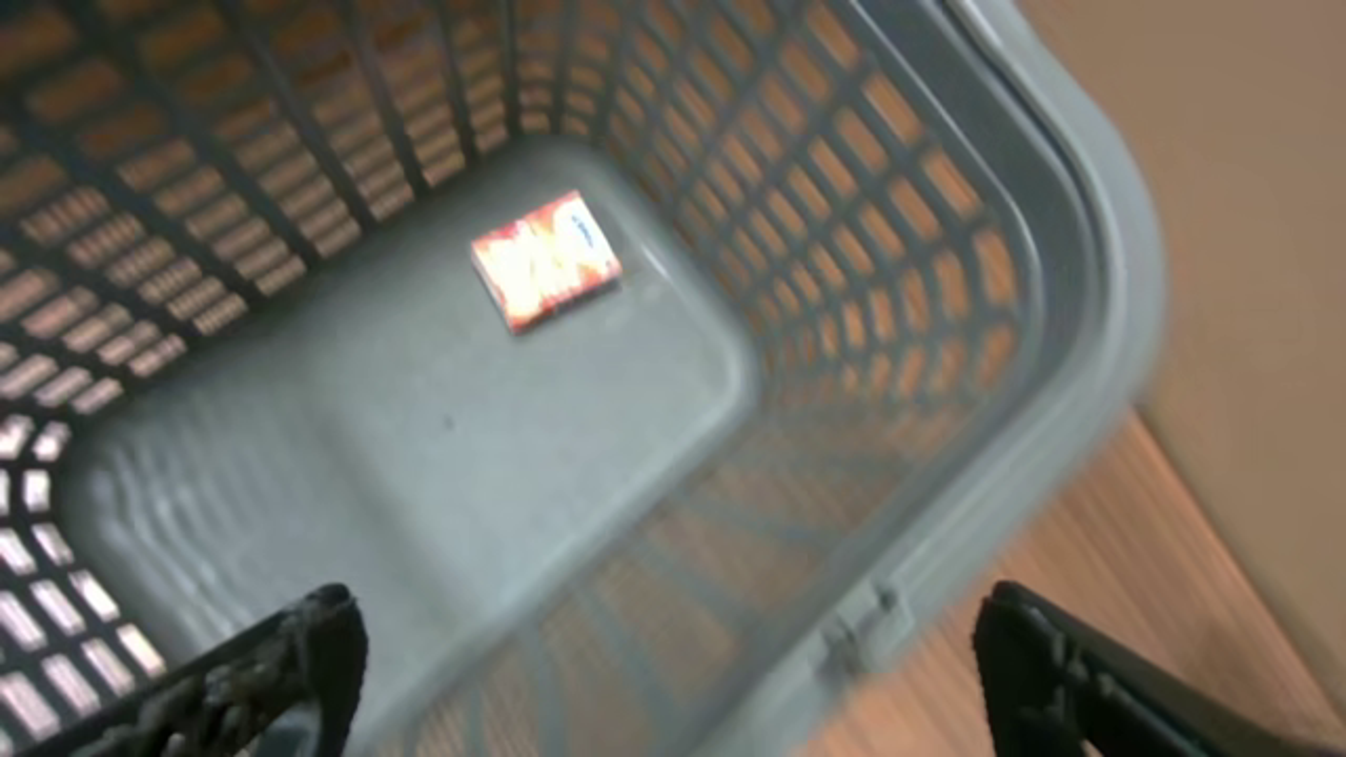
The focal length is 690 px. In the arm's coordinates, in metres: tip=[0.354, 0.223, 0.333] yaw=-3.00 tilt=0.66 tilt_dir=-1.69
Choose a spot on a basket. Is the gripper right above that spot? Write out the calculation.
Basket: pixel (646, 505)
Spot straight below the gripper: (563, 529)
Gap right in the image ~ 0.050 m
Gap up in the image ~ 0.014 m
Image right, in the arm's axes = (cos(yaw), sin(yaw)) = (cos(-3.00), sin(-3.00)) = (-0.990, -0.141)
Image up, in the arm's axes = (-sin(yaw), cos(yaw)) = (0.141, -0.990)
Move = gap right * image right + gap up * image up = 0.050 * (-0.990, -0.141) + 0.014 * (0.141, -0.990) = (-0.048, -0.021) m
New position = tip + move = (0.354, 0.223) + (-0.048, -0.021) = (0.306, 0.202) m
Distance to move = sqrt((-0.048)**2 + (-0.021)**2) = 0.052 m
Lined up (within 0.02 m)? 0.052 >= 0.02, so no
